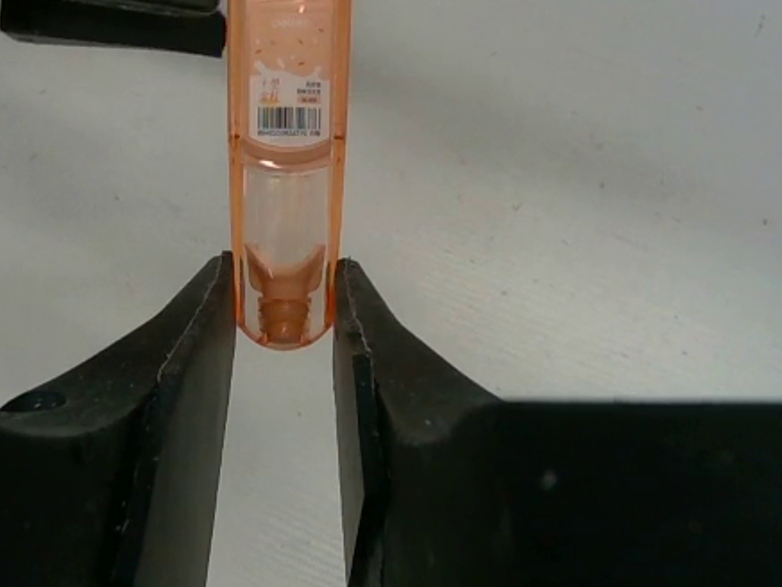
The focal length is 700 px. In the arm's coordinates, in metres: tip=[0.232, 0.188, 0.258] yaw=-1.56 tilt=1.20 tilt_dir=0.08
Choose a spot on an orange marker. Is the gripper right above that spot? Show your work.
Orange marker: pixel (283, 172)
Spot straight below the gripper: (285, 278)
Gap right in the picture ≈ 0.001 m
Gap up in the picture ≈ 0.019 m
Picture right, in the arm's axes = (cos(yaw), sin(yaw)) = (cos(-1.56), sin(-1.56)) = (0.011, -1.000)
Picture up, in the arm's axes = (-sin(yaw), cos(yaw)) = (1.000, 0.011)
Move = gap right · picture right + gap up · picture up = 0.001 · (0.011, -1.000) + 0.019 · (1.000, 0.011) = (0.019, -0.001) m
New position = tip + move = (0.232, 0.188) + (0.019, -0.001) = (0.251, 0.187) m
Length of the move = √(0.019² + (-0.001)²) = 0.019 m
Lined up (within 0.02 m)? 0.019 < 0.02, so yes
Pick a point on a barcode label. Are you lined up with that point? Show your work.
Barcode label: pixel (289, 115)
Spot straight below the gripper: (285, 278)
Gap right in the picture ≈ 0.003 m
Gap up in the picture ≈ 0.030 m
Picture right, in the arm's axes = (cos(yaw), sin(yaw)) = (cos(-1.56), sin(-1.56)) = (0.011, -1.000)
Picture up, in the arm's axes = (-sin(yaw), cos(yaw)) = (1.000, 0.011)
Move = gap right · picture right + gap up · picture up = 0.003 · (0.011, -1.000) + 0.030 · (1.000, 0.011) = (0.030, -0.003) m
New position = tip + move = (0.232, 0.188) + (0.030, -0.003) = (0.262, 0.185) m
Length of the move = √(0.030² + (-0.003)²) = 0.030 m
Lined up (within 0.02 m)? 0.030 ≥ 0.02, so no
